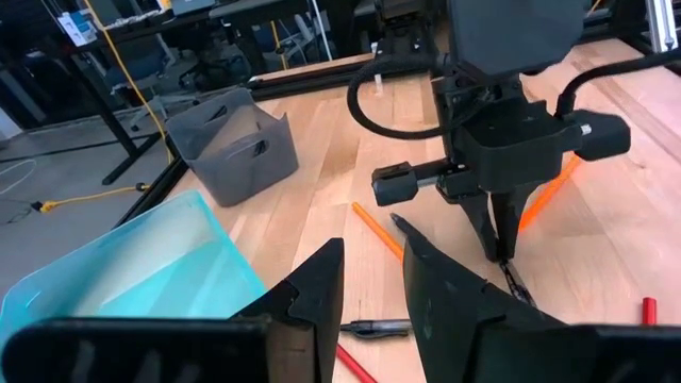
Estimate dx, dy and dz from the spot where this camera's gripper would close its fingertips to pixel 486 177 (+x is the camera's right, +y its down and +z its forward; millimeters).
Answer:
(83, -31, 113)

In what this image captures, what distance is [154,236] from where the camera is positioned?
0.38 metres

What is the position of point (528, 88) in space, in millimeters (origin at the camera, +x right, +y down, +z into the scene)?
(276, -159, 511)

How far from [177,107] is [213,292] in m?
3.72

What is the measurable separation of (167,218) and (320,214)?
0.555 feet

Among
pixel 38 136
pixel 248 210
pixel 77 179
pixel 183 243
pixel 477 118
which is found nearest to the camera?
pixel 477 118

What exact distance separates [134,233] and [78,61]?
139.60 inches

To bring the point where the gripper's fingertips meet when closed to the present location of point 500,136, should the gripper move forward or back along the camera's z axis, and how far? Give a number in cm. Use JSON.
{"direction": "forward", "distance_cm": 10.8}

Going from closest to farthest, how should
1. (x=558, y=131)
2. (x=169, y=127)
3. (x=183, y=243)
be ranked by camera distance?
(x=558, y=131)
(x=183, y=243)
(x=169, y=127)

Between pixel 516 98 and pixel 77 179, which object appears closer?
pixel 516 98

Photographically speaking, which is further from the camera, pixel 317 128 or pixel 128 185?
pixel 128 185

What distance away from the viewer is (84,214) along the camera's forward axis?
2.41 m

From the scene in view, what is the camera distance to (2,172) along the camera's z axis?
3.45m

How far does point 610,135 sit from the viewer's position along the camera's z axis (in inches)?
9.37

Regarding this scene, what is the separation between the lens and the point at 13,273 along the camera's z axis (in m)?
2.02

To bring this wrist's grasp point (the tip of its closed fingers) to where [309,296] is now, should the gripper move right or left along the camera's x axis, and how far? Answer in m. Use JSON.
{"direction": "left", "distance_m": 0.017}

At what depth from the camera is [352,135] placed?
530 millimetres

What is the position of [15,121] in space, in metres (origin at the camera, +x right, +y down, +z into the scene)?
(-3.832, -0.859, 3.985)

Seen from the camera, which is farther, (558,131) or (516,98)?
(516,98)

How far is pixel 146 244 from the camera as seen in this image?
378 millimetres

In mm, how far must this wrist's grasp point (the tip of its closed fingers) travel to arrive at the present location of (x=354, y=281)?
215

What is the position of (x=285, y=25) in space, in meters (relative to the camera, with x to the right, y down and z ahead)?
(-0.418, -1.228, 2.471)

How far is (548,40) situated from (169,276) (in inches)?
15.75

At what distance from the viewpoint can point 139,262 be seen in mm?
382

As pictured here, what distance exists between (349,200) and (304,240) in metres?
0.07

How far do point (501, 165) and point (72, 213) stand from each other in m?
3.05

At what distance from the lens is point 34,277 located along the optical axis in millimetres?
325
